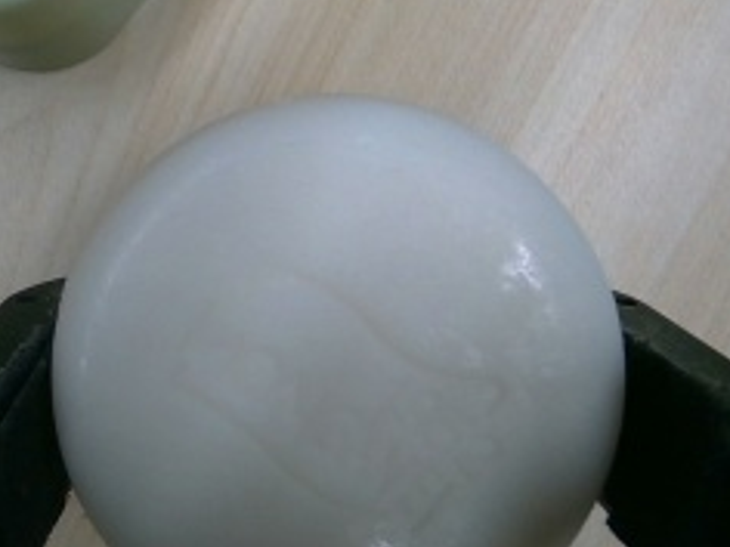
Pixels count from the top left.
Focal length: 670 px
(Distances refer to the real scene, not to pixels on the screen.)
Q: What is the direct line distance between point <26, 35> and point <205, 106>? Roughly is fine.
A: 36mm.
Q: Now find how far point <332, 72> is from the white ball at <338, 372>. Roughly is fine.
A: 84mm.
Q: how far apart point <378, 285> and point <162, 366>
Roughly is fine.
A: 24mm.
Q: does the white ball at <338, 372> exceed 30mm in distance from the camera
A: Yep.
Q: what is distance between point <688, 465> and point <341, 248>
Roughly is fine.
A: 43mm.
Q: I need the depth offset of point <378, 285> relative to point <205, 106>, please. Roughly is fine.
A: -63mm.
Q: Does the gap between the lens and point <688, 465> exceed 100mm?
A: Nope.
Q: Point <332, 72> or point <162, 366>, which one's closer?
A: Point <162, 366>.
